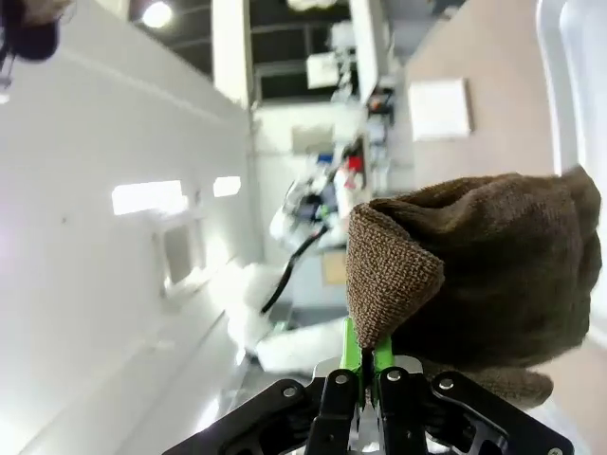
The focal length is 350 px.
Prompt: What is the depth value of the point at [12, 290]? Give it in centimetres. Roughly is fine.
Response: 126 cm

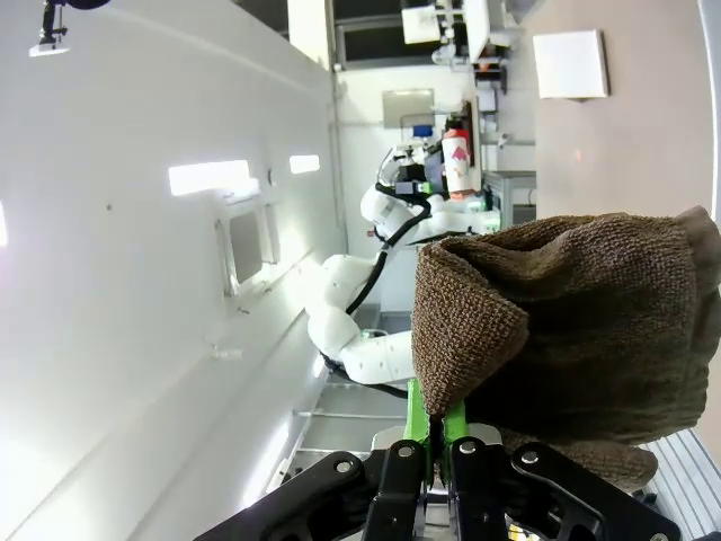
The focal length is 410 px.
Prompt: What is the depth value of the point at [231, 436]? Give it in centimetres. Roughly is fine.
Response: 278 cm

